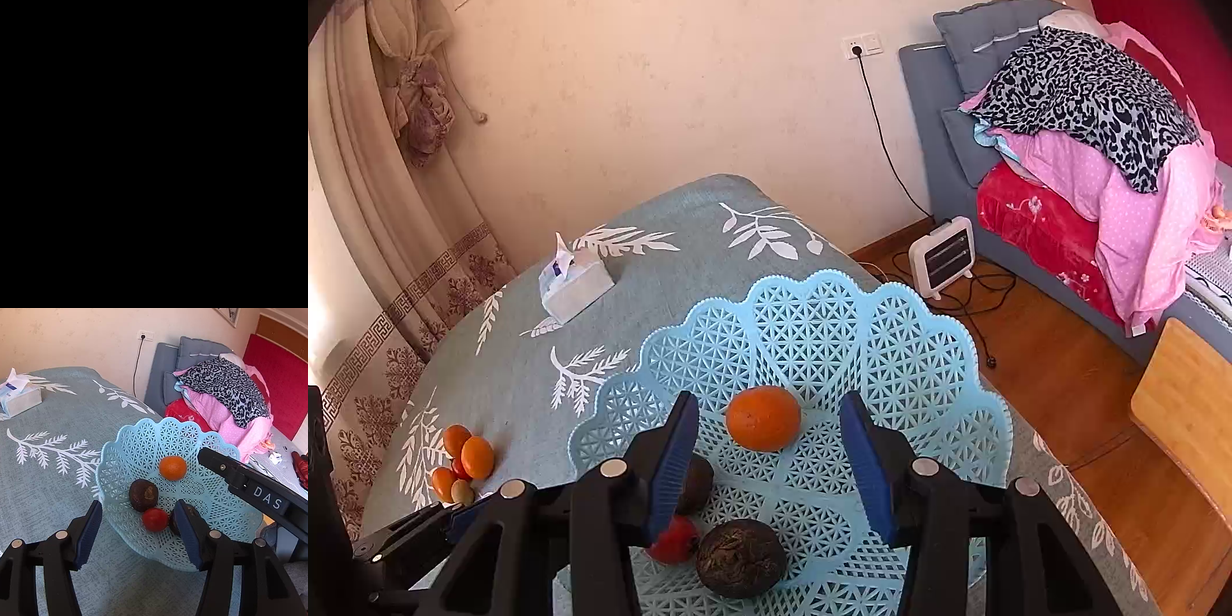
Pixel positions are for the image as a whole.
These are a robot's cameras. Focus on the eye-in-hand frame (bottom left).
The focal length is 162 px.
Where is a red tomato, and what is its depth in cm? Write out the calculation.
Location: (155, 519)
Edge pixels: (142, 523), (168, 516)
Apparent size = √((168 - 142)² + (523 - 516)²) = 27 px
True size ≈ 2.8 cm
Depth = focal length × true size / apparent size = 162 × 2.8 / 27 = 16.8 cm
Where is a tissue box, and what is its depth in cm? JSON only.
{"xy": [17, 394], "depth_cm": 24.1}
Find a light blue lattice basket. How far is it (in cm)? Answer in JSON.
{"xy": [192, 435], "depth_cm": 25.2}
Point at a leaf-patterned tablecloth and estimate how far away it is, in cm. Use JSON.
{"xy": [35, 471], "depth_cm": 19.3}
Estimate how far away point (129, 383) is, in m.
1.393
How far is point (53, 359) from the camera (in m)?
0.827
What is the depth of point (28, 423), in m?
0.253
